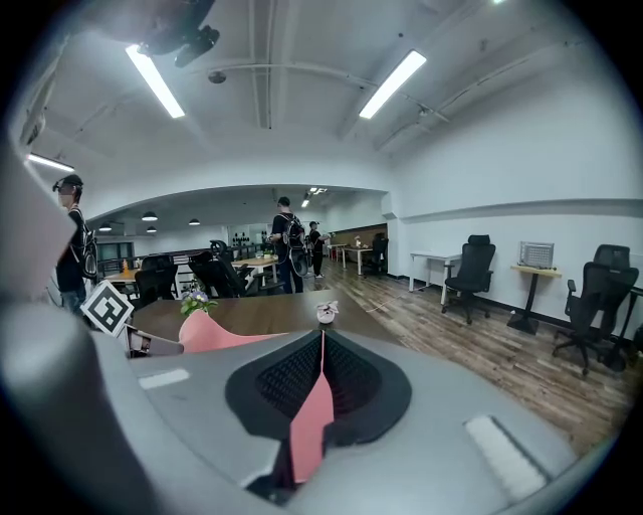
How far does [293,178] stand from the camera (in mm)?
2605

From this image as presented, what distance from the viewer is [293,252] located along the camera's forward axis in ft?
6.890

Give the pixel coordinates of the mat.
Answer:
[217,331]

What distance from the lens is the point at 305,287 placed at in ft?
10.942

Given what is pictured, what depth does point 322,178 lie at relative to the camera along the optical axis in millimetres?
2738

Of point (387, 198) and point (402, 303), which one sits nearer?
point (402, 303)

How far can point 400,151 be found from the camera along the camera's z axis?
9.019 ft

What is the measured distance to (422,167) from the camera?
2.348 m

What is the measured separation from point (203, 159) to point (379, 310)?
155.95 inches

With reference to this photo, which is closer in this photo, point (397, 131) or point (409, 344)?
point (409, 344)

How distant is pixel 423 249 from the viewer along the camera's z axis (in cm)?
275.3

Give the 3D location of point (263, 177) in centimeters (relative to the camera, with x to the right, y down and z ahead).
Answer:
(-109.8, -139.7, 246.3)

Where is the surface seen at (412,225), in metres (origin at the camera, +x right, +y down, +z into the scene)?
(1.886, -0.624, 2.967)

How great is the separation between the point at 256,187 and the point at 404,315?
3237mm

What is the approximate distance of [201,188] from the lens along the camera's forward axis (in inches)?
85.43

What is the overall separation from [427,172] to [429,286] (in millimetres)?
2182

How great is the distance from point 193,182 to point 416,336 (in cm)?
407.4

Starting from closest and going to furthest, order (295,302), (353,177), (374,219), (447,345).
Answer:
(295,302), (447,345), (353,177), (374,219)
